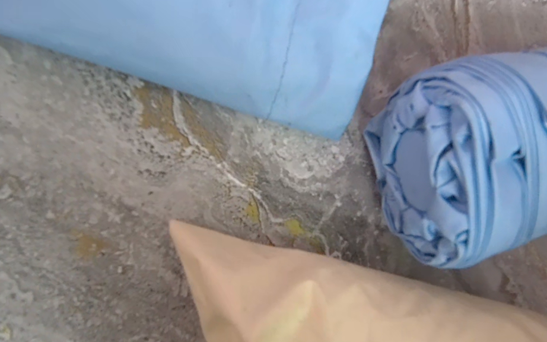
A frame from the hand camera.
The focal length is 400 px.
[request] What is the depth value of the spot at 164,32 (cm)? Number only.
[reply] 10
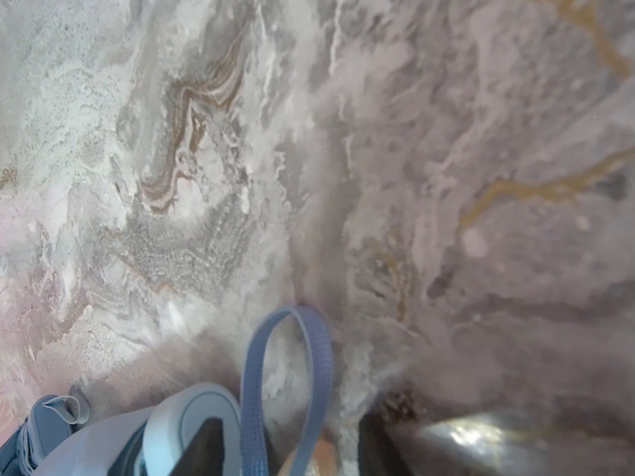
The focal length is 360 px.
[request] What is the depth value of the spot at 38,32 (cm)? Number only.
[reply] 17
